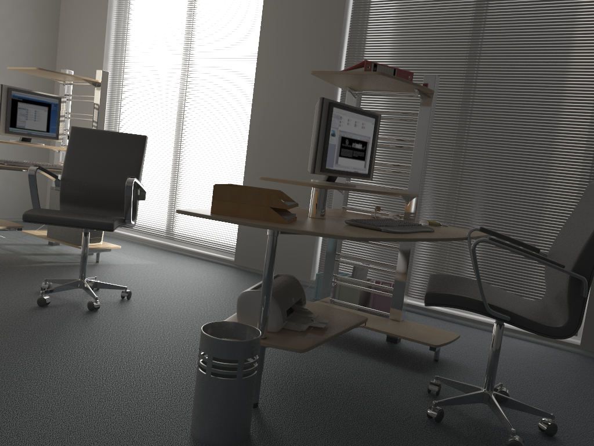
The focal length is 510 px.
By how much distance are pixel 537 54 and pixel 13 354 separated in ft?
11.6

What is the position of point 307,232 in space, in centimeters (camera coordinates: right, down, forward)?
(4, 3, 184)

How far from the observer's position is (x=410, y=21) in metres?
3.88

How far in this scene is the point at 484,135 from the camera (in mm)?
3646

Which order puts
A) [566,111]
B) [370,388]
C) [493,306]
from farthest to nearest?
[566,111], [370,388], [493,306]

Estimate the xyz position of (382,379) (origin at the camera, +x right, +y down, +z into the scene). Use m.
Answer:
(0.41, 0.75, 2.47)

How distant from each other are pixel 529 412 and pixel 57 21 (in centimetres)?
604

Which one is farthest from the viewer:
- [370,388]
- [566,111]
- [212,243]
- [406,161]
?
[212,243]

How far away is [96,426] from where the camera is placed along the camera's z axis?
1745 millimetres

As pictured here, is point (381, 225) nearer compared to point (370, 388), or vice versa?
point (381, 225)

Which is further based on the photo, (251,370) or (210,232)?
(210,232)

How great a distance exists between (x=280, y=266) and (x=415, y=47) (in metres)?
2.07

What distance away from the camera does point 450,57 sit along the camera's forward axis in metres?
3.75

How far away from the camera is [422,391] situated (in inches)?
93.8

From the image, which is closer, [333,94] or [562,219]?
[562,219]

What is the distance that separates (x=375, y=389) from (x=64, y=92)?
3.75m

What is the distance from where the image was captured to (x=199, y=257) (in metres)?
4.86

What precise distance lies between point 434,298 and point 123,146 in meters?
2.28

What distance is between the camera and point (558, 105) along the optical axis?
340 cm

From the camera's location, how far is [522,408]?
2.13 metres

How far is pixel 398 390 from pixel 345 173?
1107 millimetres

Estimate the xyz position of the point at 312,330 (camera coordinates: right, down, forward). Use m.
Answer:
(0.07, 0.45, 2.18)

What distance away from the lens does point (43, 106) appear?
4128mm
